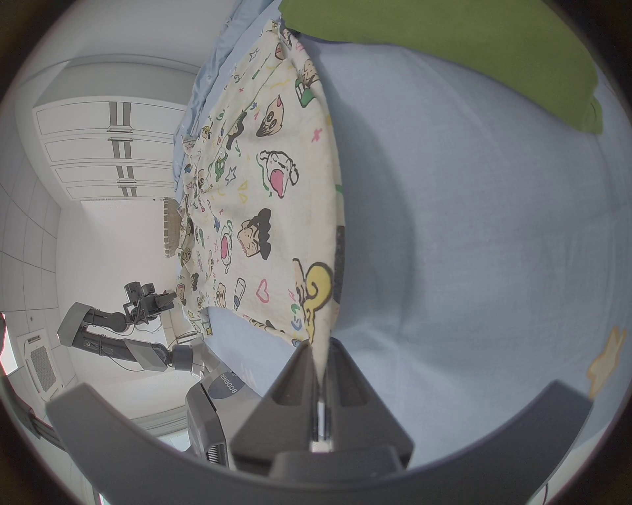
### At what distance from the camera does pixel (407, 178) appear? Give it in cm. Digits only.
6.5

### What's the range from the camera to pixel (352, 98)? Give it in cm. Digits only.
7.8

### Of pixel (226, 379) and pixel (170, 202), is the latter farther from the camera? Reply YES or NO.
YES

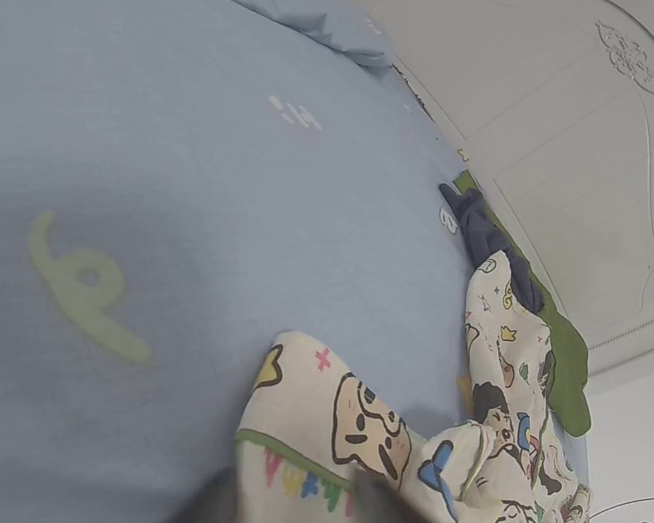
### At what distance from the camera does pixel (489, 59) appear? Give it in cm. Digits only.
77.5

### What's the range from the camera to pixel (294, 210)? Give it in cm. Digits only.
16.2

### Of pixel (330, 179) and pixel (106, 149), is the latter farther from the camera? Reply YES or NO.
NO

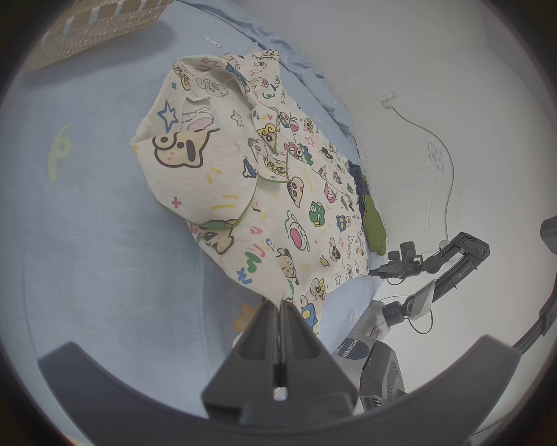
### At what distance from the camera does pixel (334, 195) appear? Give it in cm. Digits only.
32.1

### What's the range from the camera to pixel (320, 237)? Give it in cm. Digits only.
26.5

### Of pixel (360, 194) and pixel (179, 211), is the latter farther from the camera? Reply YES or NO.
NO

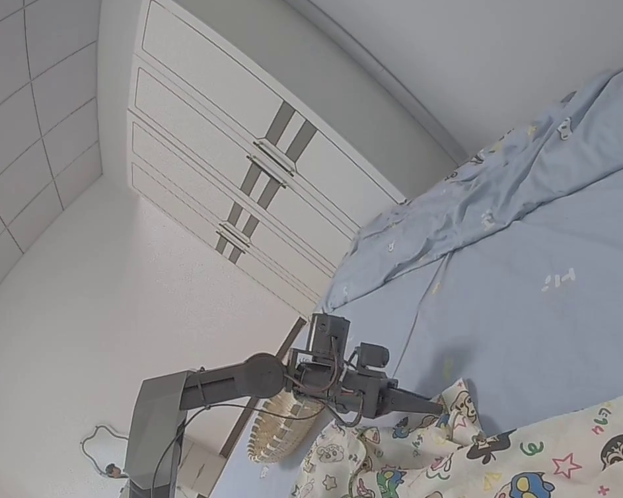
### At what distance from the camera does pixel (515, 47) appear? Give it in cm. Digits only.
123.8

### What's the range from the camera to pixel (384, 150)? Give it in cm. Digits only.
152.6

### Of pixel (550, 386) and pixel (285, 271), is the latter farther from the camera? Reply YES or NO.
YES

